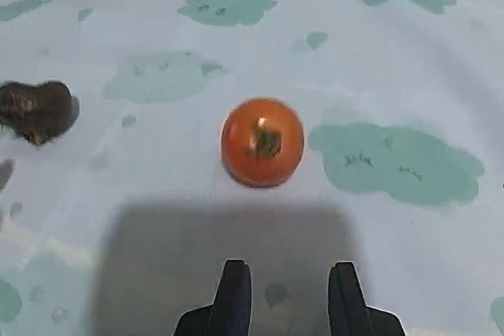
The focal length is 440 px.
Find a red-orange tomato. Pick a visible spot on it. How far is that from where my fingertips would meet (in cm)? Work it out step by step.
Where the fingertips would meet: at (289, 282), depth ≈ 12.9 cm
Red-orange tomato: at (262, 138), depth ≈ 15.3 cm
Forward = object depth - fingertip depth = 15.3 - 12.9 = 2.4 cm
Right of the fingertips ≈ -0.9 cm
Down from the fingertips ≈ -4.4 cm
Distance = sqrt(forward^2 + right^2 + down^2) = sqrt(2.4^2 + (-0.9)^2 + (-4.4)^2) = 5.1 cm
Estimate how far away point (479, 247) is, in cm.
14.7
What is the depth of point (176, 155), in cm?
18.5
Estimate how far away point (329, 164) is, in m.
0.18
